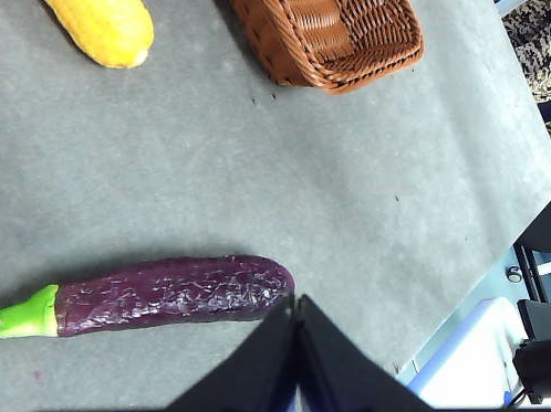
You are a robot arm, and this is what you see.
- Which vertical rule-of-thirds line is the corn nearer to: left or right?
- left
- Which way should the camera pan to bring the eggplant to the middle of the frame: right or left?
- left
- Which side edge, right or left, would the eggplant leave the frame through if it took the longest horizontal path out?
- right
